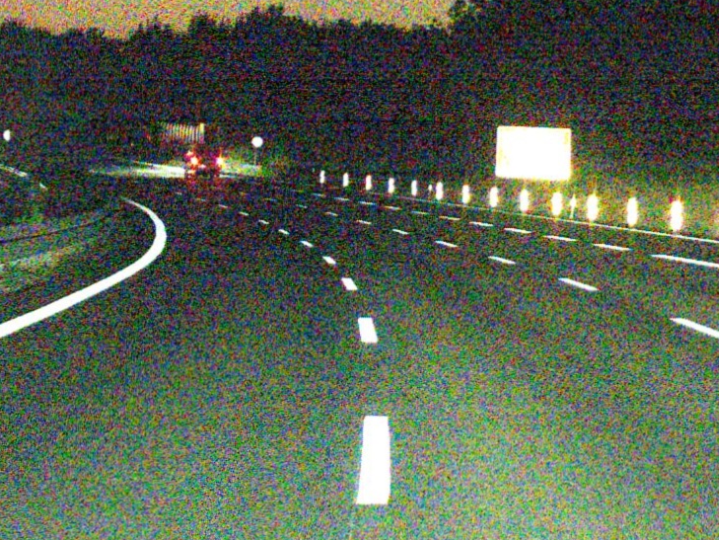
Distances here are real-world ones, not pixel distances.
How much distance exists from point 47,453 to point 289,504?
329 cm

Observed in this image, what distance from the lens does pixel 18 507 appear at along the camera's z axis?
16423mm

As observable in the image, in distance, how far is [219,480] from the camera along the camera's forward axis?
59.2ft

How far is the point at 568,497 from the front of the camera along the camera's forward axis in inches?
671

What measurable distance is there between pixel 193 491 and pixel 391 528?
2.07m

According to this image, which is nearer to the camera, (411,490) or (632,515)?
(632,515)

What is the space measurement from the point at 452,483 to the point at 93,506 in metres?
2.27

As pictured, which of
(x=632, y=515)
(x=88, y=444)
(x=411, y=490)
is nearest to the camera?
(x=632, y=515)

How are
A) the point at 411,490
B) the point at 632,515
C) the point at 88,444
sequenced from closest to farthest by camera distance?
1. the point at 632,515
2. the point at 411,490
3. the point at 88,444

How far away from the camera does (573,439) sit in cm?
2078

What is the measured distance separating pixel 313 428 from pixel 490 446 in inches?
64.7

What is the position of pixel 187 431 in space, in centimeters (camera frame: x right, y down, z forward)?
(-109, 102, 2148)

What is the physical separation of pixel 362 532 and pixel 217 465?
3.49 metres

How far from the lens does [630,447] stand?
20261 mm

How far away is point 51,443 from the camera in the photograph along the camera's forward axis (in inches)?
806

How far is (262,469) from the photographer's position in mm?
18515

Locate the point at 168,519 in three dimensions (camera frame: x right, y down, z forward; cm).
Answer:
(-89, 116, 1588)

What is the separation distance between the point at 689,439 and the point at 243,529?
20.2ft

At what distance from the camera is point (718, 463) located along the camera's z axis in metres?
19.0

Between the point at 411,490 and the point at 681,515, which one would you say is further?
the point at 411,490

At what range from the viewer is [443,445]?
20432 mm

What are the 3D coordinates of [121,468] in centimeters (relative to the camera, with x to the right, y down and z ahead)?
(-132, 110, 1893)
